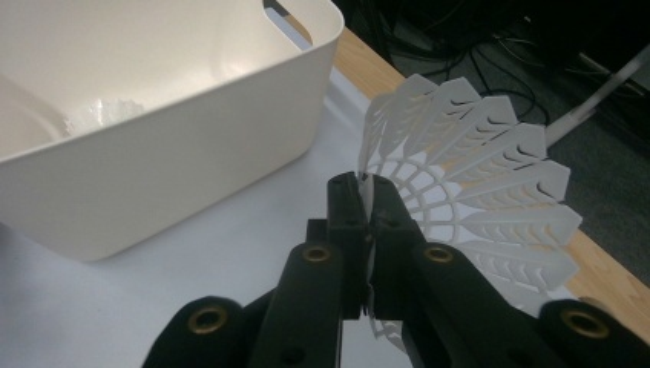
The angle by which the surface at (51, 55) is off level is 89 deg.
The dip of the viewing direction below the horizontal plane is 57 deg.
